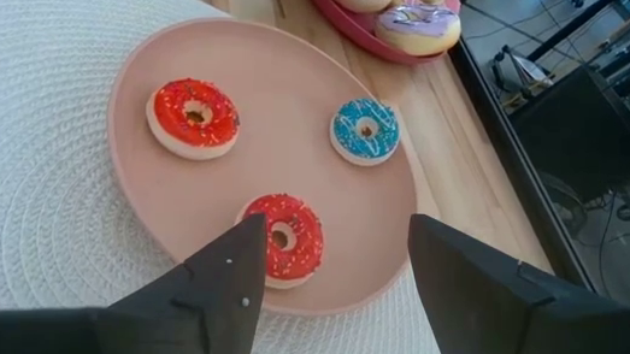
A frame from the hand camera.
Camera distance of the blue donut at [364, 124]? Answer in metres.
0.271 metres.
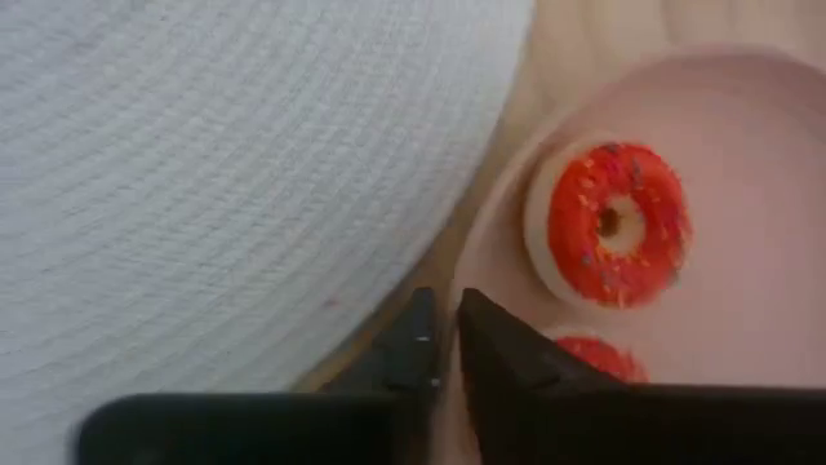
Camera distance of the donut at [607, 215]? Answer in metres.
0.121 metres.
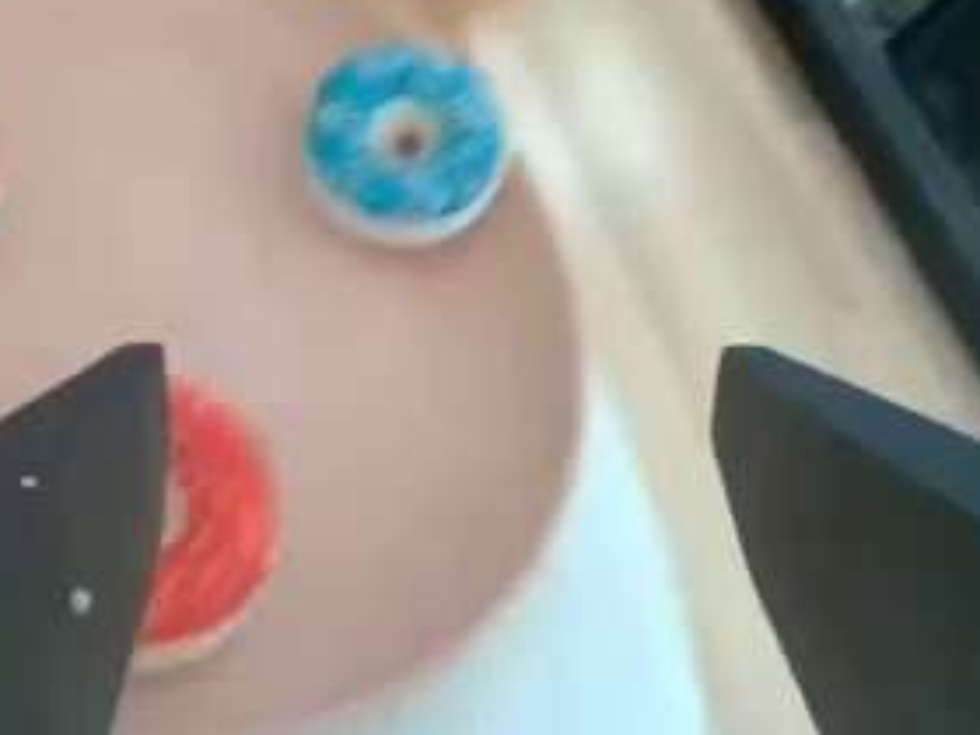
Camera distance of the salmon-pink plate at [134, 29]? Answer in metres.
0.267 metres.
